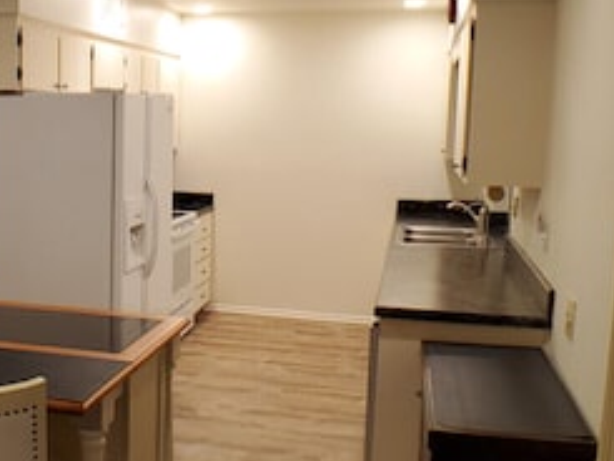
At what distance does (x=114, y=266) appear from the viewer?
401 cm

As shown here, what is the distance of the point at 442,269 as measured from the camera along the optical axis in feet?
13.4

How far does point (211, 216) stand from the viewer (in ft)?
22.4

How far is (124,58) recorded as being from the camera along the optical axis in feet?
17.9

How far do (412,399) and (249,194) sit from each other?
12.4 feet

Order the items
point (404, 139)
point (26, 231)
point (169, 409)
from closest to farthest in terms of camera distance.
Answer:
point (169, 409) < point (26, 231) < point (404, 139)

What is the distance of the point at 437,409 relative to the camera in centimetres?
248

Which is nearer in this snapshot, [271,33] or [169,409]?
[169,409]

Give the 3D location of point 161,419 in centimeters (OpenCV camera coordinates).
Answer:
(-48, 63, 282)

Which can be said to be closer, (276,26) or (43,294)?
(43,294)

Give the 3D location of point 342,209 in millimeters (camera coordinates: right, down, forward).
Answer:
(245, -163, 6798)

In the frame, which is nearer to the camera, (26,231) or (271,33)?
(26,231)

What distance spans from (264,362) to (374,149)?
1.99 m

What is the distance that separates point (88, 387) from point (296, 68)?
4.88 metres

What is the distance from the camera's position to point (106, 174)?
394 centimetres

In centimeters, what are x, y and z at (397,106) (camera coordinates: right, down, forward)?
(64, -92, 665)

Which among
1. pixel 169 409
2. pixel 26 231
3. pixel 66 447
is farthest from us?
pixel 26 231

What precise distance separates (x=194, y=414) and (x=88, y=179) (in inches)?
54.9

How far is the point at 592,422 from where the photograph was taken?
242 centimetres

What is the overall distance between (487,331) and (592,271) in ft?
2.32

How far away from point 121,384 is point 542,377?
4.40 feet

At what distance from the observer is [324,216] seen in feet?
22.4

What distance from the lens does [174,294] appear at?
5.55 metres
